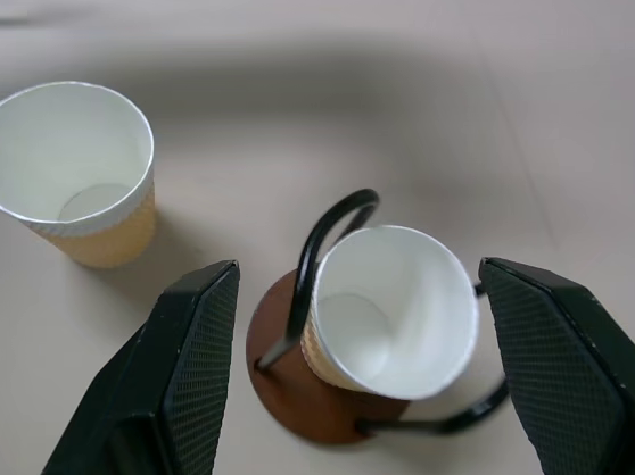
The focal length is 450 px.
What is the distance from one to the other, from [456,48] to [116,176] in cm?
29.8

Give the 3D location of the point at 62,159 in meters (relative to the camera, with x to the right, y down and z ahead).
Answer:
(-0.137, -0.042, 0.237)

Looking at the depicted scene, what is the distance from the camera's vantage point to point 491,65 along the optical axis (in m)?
0.39

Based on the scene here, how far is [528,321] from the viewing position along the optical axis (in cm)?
8.4

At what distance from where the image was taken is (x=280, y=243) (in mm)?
286

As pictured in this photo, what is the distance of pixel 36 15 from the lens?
31.3cm

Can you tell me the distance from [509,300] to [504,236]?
0.25 meters

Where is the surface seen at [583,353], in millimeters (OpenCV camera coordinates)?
(40, 17, 67)

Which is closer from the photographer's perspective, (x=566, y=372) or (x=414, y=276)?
(x=566, y=372)

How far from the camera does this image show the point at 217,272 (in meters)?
0.09

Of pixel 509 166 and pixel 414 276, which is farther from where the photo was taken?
pixel 509 166

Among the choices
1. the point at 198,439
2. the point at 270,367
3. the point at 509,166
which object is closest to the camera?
the point at 198,439

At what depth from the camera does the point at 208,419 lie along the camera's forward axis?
7.7 centimetres

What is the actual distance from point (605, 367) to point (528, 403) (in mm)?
24

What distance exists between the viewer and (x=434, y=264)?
0.20 m

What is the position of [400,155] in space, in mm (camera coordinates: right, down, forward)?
(61, -61, 331)

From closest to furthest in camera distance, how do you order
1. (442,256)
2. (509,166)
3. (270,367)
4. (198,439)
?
(198,439) < (442,256) < (270,367) < (509,166)

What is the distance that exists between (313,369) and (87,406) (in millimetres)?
189

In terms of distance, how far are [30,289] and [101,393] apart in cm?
22.2

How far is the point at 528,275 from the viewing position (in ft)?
0.28

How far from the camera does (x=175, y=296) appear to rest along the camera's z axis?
7.9 centimetres

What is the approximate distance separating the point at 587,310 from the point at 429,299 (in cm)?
14.6
